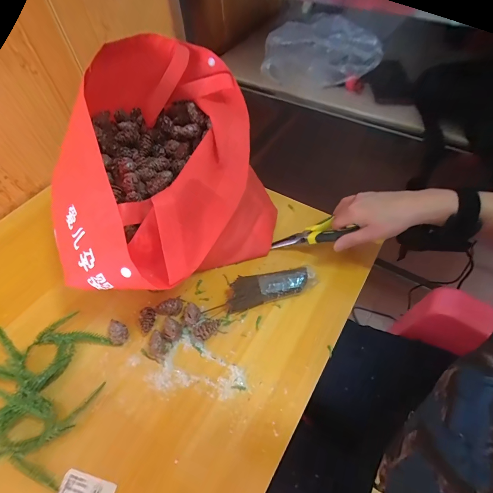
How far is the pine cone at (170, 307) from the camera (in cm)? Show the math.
Edges: (154, 309), (183, 304)
True size: about 4.0 cm
Size in pixels = sqrt((183 - 154)^2 + (309 - 304)^2) = 29 px
Focal length: about 300 px
Depth = focal length * true size / size in pixels = 300 * 4.0 / 29 = 41.4 cm
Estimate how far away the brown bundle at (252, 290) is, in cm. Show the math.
Edges: (203, 311), (314, 275)
True size: about 16.7 cm
Size in pixels = sqrt((314 - 203)^2 + (311 - 275)^2) = 117 px
Depth = focal length * true size / size in pixels = 300 * 16.7 / 117 = 42.8 cm
